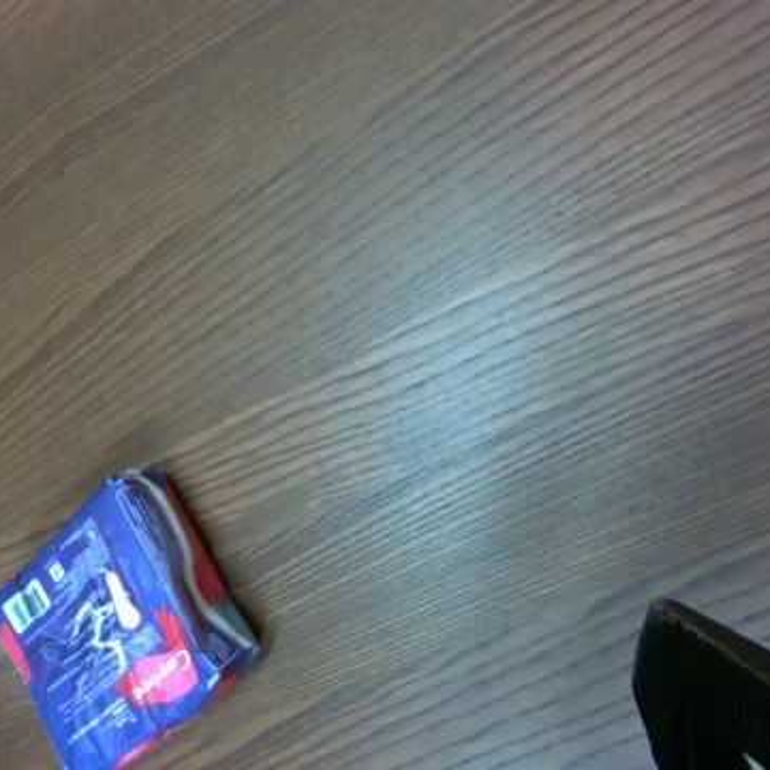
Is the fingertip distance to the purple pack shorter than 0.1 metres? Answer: no
